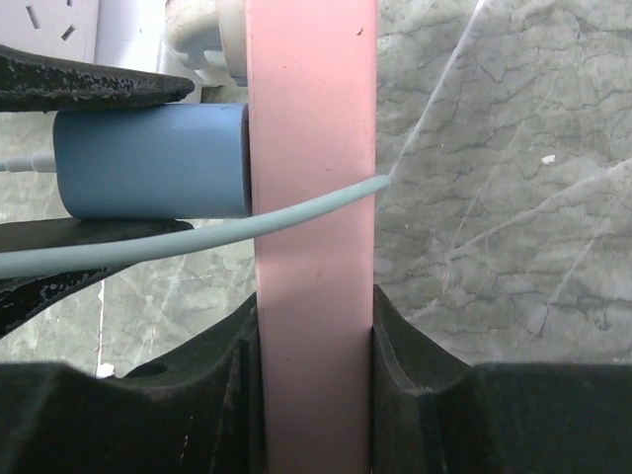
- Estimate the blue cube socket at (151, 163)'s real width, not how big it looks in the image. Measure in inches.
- 1.0 in.
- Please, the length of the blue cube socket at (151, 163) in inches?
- 1.6 in.
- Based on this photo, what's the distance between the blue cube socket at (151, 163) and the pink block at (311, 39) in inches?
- 1.7 in.
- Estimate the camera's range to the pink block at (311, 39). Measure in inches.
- 3.4 in.
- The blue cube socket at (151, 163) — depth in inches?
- 3.6 in.
